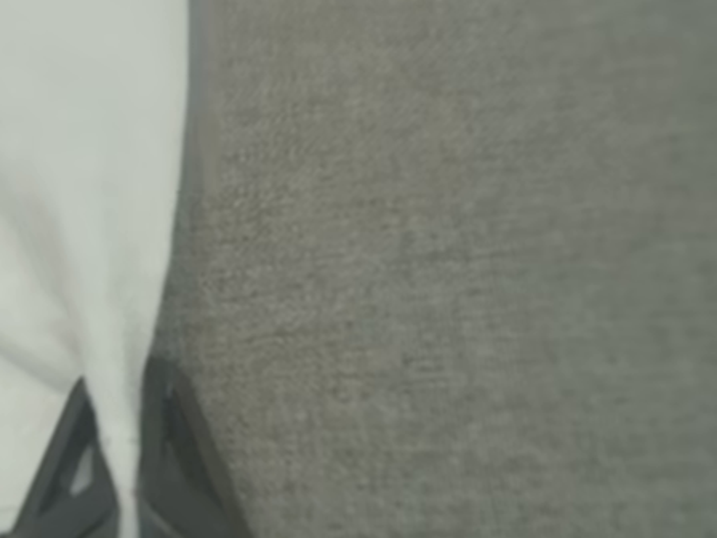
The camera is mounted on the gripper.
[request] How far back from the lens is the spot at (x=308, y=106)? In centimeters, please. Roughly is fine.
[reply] about 10 cm
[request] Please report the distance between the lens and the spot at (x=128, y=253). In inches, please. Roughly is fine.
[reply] about 4 in
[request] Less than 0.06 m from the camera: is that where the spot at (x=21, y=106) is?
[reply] nope
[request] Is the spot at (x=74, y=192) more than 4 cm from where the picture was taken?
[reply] yep
